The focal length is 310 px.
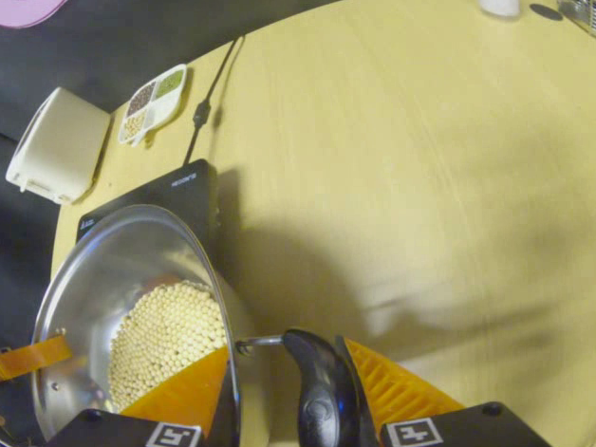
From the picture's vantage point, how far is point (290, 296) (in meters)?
0.269

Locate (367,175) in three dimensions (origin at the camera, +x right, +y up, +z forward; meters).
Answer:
(0.065, 0.051, 0.276)

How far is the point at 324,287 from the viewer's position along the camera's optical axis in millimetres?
259

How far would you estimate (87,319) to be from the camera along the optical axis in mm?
246

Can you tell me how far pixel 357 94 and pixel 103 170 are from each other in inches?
18.56

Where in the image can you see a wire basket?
[588,3]

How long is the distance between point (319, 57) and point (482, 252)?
337 millimetres

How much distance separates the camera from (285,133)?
1.099 feet

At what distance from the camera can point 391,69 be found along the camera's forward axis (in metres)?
0.302

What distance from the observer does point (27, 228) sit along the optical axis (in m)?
0.596

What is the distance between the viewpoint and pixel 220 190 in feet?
1.141

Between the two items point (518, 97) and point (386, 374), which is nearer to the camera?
point (386, 374)

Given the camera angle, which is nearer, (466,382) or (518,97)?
(466,382)

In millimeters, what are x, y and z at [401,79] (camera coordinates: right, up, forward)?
(118, 182, 292)

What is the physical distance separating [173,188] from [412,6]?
450 mm

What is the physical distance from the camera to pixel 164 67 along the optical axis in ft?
1.603

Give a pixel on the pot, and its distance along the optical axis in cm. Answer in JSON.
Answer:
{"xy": [109, 283], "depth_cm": 24.8}

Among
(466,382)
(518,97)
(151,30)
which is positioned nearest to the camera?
(466,382)

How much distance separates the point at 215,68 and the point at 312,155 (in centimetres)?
30.2
